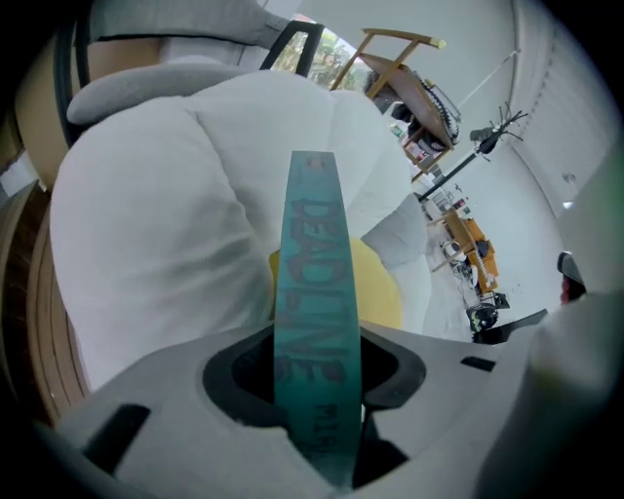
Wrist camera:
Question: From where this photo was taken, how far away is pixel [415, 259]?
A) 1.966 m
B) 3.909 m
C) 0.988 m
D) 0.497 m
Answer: D

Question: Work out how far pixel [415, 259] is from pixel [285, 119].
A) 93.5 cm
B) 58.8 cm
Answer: B

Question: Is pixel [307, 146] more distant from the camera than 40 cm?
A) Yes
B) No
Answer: B

